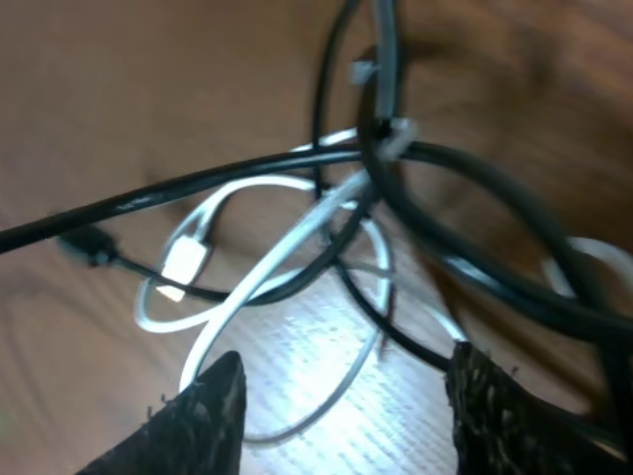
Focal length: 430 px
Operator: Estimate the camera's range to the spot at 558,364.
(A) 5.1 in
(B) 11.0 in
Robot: (A)
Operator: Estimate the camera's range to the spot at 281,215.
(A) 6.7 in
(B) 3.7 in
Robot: (A)
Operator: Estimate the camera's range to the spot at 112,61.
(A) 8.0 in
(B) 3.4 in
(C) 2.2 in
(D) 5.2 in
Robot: (A)
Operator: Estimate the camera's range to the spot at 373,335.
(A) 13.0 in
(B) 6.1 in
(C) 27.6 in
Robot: (B)
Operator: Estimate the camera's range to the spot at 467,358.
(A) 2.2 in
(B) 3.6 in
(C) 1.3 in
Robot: (B)
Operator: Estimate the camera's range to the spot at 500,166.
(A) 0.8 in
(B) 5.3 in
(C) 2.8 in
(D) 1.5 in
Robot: (B)
